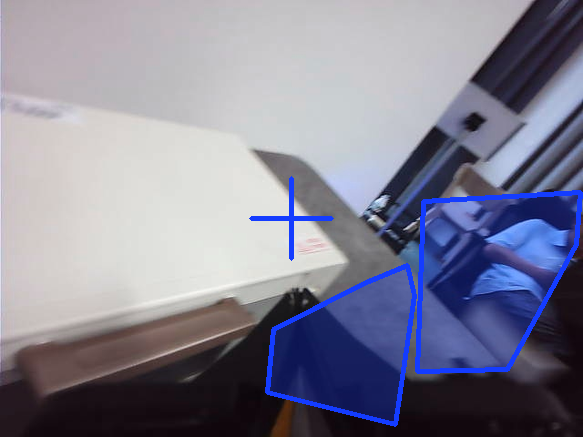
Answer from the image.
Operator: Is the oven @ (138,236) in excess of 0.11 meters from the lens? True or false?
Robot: True
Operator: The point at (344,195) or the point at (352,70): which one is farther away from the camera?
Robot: The point at (344,195)
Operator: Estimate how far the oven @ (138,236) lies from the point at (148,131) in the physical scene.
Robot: Approximately 0.142 meters
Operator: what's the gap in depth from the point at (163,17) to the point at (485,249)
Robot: Approximately 1.319 meters
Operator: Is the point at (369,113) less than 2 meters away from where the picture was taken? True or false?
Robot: True
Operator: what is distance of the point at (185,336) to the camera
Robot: Approximately 0.239 meters
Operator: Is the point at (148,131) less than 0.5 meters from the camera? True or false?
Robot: True
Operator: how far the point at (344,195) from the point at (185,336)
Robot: Approximately 1.299 meters
